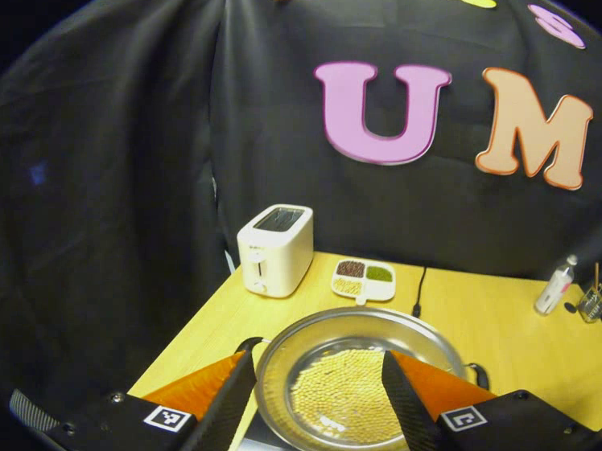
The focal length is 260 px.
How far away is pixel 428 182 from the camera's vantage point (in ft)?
1.787

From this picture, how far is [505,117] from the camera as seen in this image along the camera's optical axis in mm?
372

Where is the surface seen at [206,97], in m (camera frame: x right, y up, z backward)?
(-0.283, 0.432, -0.638)

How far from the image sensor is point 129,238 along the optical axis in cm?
52.7

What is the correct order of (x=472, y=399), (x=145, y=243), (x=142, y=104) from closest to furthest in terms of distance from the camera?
(x=472, y=399) < (x=142, y=104) < (x=145, y=243)

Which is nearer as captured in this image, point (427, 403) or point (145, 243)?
point (427, 403)

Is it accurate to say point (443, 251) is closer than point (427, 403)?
No

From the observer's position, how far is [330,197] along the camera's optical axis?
662mm

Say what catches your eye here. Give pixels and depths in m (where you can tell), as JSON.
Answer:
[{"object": "pot", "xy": [339, 385]}, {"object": "small side handle", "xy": [480, 372], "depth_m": 0.315}, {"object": "black cord", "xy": [419, 290]}, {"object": "white toaster", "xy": [276, 249], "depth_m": 0.509}]

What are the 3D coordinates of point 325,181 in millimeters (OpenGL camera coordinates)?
(61, 129, -646)

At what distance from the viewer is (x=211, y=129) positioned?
26.64 inches

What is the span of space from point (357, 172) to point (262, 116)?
0.985ft

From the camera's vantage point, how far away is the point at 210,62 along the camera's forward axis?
58.9 cm

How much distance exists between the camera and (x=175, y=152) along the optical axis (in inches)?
24.16

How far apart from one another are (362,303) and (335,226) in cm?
25.7

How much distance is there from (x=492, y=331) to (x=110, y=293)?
35.16 inches

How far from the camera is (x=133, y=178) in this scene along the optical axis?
19.99 inches

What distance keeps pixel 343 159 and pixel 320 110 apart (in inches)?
5.92
